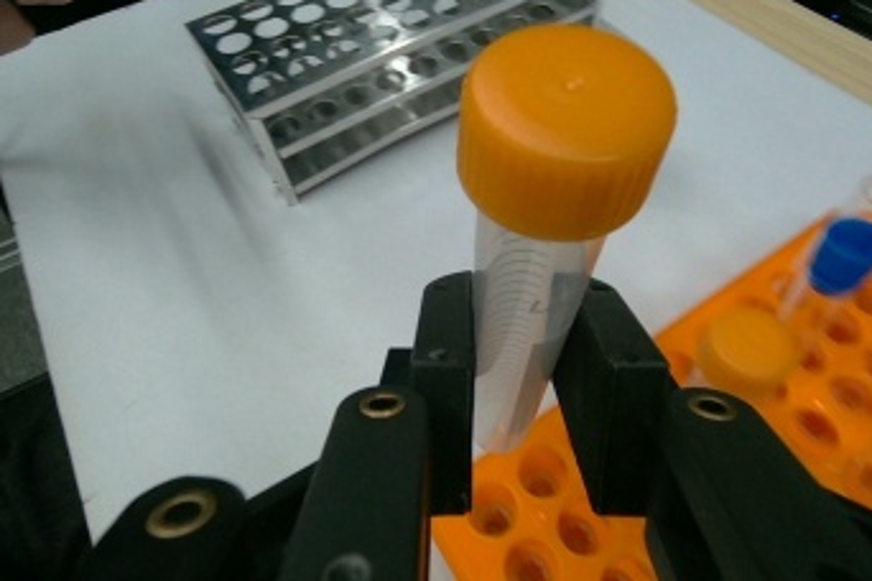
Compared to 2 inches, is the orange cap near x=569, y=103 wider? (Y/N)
N
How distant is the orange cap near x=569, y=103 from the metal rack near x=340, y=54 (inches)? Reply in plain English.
Best guess: 11.3 inches.
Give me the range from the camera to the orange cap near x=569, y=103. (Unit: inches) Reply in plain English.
1.9 inches or so.
